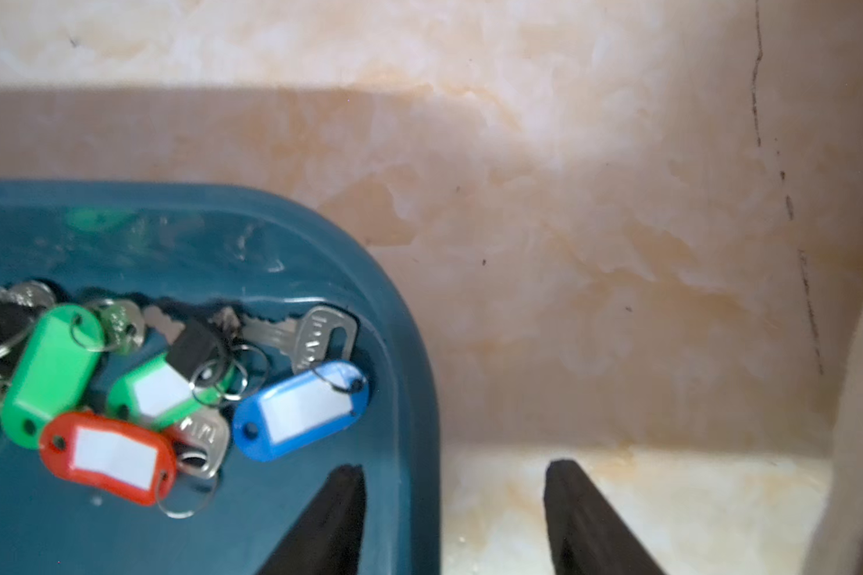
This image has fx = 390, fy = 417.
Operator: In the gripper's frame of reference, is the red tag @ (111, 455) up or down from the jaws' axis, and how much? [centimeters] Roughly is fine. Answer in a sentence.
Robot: For the arm to point straight at the red tag @ (111, 455), its up/down shift in the gripper frame is 2 cm down.
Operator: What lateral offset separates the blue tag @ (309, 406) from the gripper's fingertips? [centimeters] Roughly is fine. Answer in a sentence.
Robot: The lateral move that lines the hand up with the blue tag @ (309, 406) is 5 cm to the left.
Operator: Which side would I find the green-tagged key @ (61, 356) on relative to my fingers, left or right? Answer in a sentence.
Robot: To reach the green-tagged key @ (61, 356), the hand has to go left.
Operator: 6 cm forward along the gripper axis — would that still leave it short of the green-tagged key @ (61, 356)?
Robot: no
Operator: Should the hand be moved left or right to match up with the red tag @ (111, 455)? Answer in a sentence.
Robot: Aligning the TCP with the red tag @ (111, 455) requires a shift to the left.
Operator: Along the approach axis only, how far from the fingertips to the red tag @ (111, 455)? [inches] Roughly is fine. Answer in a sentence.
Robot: Depth-wise, along the approach, the red tag @ (111, 455) lies in front of the fingers by 1 in.
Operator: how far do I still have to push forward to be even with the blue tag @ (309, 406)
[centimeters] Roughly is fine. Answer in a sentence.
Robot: The axial distance from the jaws to the blue tag @ (309, 406) is 4 cm.
